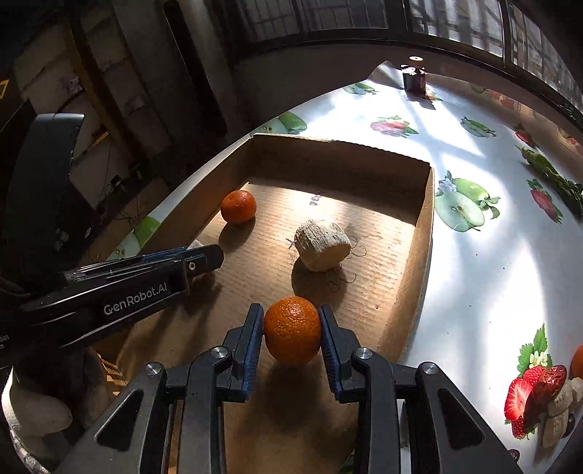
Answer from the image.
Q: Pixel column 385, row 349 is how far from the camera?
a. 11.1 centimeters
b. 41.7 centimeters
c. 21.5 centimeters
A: a.
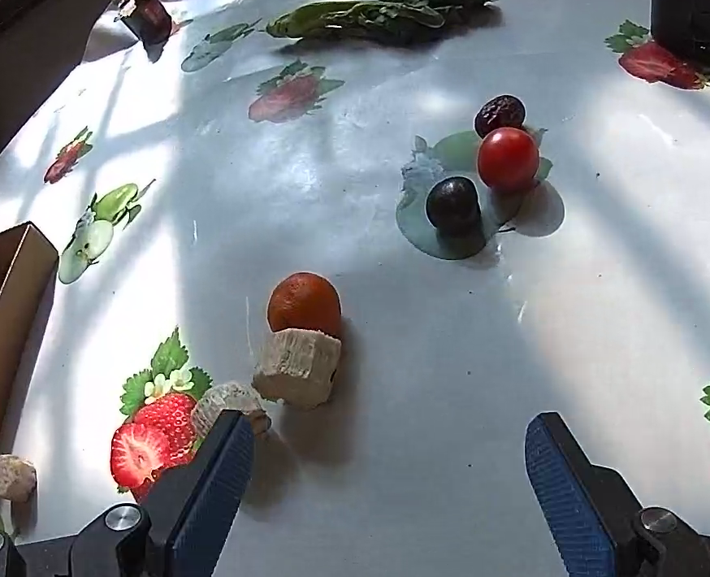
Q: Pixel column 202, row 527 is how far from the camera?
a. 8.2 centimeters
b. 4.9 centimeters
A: a.
